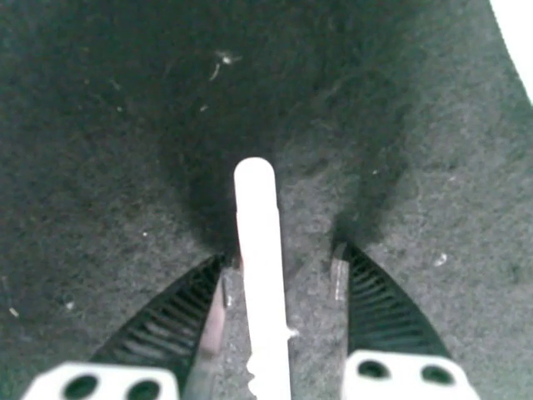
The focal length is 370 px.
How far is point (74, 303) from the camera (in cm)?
13.4
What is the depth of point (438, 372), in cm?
7.7
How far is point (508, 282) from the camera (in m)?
0.144
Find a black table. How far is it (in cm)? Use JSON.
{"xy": [101, 126], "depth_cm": 11.1}
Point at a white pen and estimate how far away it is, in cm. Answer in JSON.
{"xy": [256, 208], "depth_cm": 12.5}
